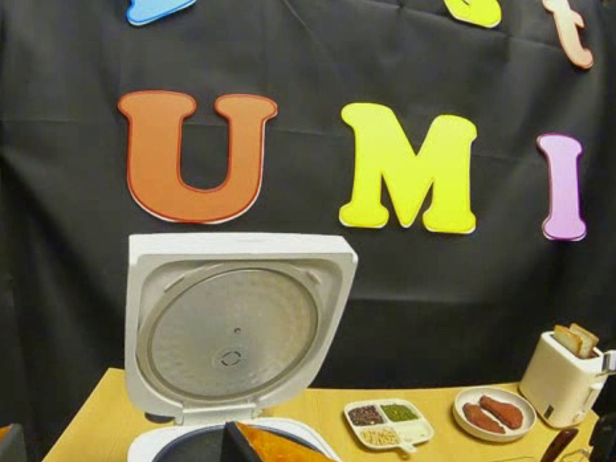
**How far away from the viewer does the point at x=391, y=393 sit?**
Roughly 78.9 centimeters.

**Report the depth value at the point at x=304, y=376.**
47.1 centimeters.

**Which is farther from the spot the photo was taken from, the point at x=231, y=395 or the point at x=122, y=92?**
The point at x=122, y=92 is farther.

